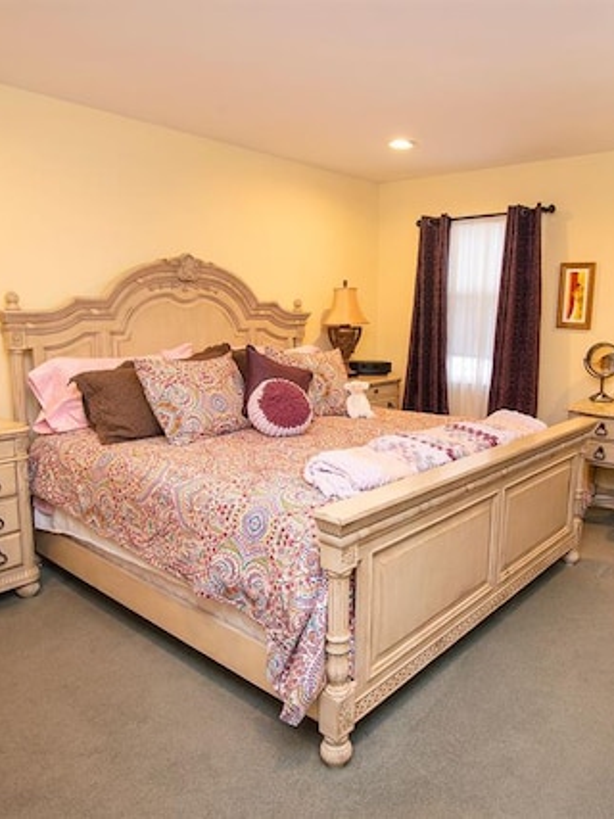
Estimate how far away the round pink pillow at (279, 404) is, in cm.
307.6
